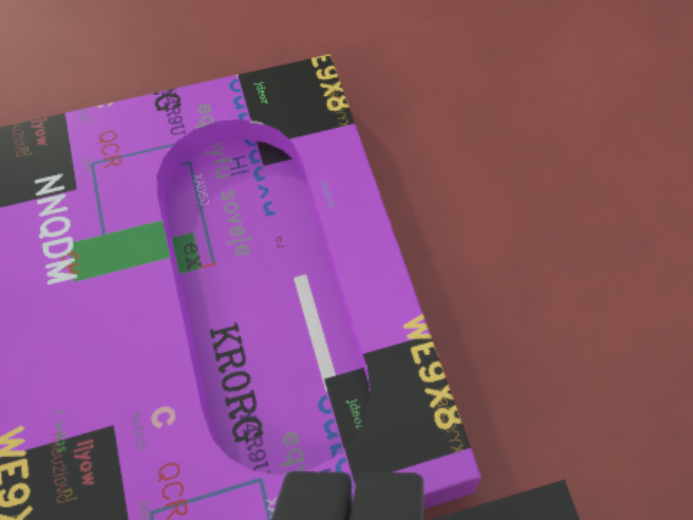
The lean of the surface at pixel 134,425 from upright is 90°.
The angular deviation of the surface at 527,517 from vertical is 90°.
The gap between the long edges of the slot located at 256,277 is 50 millimeters.
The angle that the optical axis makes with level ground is 60°.
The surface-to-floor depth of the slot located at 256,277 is 11 millimeters.
